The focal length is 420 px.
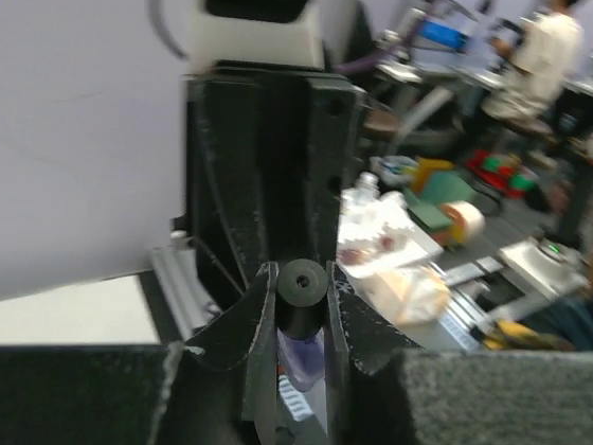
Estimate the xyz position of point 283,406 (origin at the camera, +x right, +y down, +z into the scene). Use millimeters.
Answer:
(-19, 261, 589)

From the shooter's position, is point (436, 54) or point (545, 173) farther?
point (545, 173)

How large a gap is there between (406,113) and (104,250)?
214.0 centimetres

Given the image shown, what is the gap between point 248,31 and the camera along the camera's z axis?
167 mm

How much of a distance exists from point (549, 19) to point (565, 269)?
1901mm

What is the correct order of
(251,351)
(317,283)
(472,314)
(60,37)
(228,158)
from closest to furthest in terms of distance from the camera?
1. (251,351)
2. (317,283)
3. (228,158)
4. (60,37)
5. (472,314)

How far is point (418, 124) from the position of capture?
9.091 ft

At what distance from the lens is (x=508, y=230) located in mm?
2643

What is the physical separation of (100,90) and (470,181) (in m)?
2.886

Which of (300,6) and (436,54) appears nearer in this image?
(300,6)

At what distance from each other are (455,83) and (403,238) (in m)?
2.115

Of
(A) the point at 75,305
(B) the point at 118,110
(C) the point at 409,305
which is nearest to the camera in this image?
(B) the point at 118,110

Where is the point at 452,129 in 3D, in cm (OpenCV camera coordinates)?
(110.1, -65.2, 288.9)

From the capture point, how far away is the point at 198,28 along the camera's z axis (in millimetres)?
163

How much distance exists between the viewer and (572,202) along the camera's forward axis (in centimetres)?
88.5

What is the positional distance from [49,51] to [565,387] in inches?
25.01

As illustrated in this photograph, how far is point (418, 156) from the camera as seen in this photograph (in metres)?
2.836

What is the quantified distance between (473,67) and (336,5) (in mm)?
2245

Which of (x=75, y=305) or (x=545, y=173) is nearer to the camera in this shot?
(x=75, y=305)

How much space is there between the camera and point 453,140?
9.489 feet

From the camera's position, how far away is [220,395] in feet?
0.159

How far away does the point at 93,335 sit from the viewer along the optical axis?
2.027ft

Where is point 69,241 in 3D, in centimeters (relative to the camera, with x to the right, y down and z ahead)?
(-38.0, 3.1, 70.1)
